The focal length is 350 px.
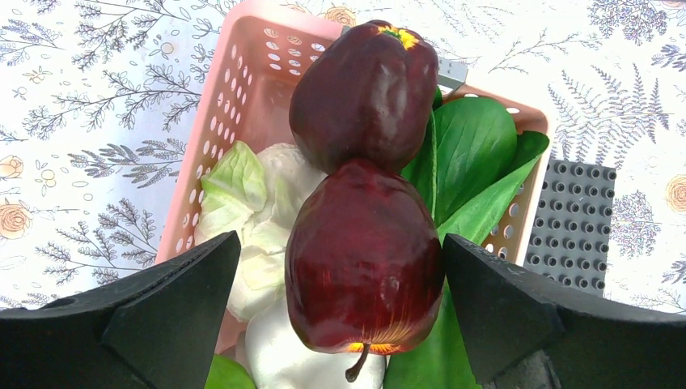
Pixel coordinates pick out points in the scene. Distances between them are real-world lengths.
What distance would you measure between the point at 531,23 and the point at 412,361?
30.0 cm

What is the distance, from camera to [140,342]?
0.08 metres

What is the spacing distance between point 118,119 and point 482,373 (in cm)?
28.9

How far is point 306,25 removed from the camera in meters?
0.20

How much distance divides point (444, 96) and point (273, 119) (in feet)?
0.44

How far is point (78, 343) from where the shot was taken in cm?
6.0

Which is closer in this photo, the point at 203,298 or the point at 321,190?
the point at 203,298

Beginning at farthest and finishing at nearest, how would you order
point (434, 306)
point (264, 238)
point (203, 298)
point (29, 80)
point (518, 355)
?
point (29, 80)
point (264, 238)
point (434, 306)
point (203, 298)
point (518, 355)

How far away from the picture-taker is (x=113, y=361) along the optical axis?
0.07 metres

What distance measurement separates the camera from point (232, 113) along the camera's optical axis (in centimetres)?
23.7

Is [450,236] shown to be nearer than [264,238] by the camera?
Yes

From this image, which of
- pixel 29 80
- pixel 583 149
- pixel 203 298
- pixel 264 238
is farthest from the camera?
pixel 583 149

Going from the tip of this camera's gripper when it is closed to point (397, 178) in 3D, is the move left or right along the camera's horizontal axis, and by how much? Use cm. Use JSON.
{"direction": "right", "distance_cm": 2.6}

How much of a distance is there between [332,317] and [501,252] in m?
0.15

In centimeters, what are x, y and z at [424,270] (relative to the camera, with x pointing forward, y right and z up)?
(12.8, 2.9, -2.6)

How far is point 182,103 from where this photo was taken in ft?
0.88

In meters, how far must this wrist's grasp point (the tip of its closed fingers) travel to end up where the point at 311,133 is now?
0.06

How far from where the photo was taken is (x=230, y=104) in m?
0.23

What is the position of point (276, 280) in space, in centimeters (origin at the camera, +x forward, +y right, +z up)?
(19.8, -3.9, -4.7)

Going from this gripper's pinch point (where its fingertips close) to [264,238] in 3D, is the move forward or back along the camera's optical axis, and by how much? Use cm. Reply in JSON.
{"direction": "forward", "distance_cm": 4.3}

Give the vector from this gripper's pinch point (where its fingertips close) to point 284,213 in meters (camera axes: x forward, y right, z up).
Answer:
(0.046, -0.032, 0.010)

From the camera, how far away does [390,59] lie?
0.505ft

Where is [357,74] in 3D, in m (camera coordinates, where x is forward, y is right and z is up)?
(0.156, 0.006, 0.056)

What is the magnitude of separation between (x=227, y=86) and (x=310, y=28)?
0.06 metres

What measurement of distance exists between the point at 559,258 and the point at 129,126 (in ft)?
1.21

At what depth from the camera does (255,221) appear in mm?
192

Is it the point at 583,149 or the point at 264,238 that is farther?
the point at 583,149
